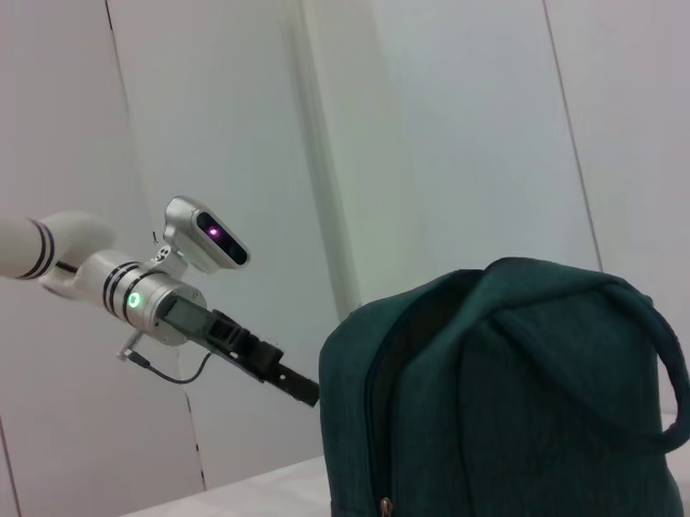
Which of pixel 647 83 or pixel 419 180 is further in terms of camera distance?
pixel 419 180

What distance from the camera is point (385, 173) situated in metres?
1.111

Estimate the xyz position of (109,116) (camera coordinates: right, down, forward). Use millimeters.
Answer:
(-519, -308, 1405)

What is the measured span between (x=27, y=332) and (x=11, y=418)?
0.177m

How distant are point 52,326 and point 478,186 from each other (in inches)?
38.58

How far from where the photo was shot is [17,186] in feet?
4.489

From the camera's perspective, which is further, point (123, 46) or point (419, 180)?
point (123, 46)

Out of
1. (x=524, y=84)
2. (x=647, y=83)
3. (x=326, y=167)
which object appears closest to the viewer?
(x=647, y=83)

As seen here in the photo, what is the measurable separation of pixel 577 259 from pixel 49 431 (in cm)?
115.0

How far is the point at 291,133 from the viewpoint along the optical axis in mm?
1430

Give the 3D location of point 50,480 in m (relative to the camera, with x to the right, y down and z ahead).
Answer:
(-0.628, 0.459, 1.370)

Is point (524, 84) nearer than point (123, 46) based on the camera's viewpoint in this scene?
Yes

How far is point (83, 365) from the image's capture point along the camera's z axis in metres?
1.405

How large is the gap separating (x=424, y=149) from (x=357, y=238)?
318mm

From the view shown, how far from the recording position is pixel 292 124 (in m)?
1.430

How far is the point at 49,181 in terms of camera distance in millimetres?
1383

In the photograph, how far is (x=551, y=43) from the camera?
2.357 ft

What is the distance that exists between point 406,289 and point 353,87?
14.76 inches

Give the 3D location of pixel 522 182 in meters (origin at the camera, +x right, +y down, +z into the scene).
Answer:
(0.207, -0.095, 0.797)

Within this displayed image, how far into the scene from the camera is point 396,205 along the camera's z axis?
43.07 inches

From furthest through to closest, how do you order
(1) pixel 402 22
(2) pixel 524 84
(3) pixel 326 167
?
(3) pixel 326 167
(1) pixel 402 22
(2) pixel 524 84

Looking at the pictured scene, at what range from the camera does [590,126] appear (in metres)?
0.689

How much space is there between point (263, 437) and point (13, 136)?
0.838m
